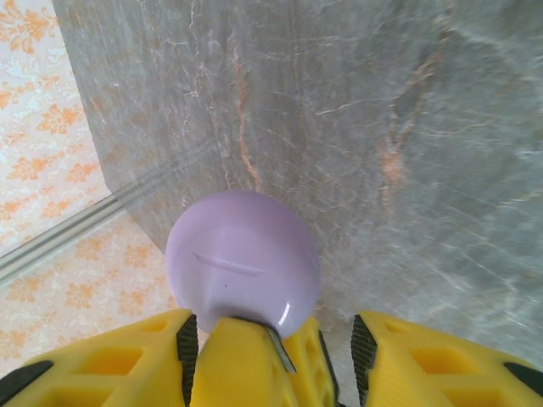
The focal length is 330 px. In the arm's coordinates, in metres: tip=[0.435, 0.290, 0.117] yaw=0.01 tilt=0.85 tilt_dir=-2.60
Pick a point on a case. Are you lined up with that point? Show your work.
Case: pixel (242, 254)
Going straight down, the gripper lands at: (276, 325)
Gap right in the picture ≈ -0.019 m
Gap up in the picture ≈ 0.011 m
Picture right, in the arm's axes = (cos(yaw), sin(yaw)) = (cos(0.01), sin(0.01)) = (1.000, 0.010)
Picture up, in the arm's axes = (-sin(yaw), cos(yaw)) = (-0.010, 1.000)
Move = gap right × picture right + gap up × picture up = -0.019 × (1.000, 0.010) + 0.011 × (-0.010, 1.000) = (-0.019, 0.011) m
Goal = tip + move = (0.435, 0.290) + (-0.019, 0.011) = (0.416, 0.301) m
Distance to move = √((-0.019)² + 0.011²) = 0.022 m
Lined up (within 0.02 m)? 0.022 ≥ 0.02, so no
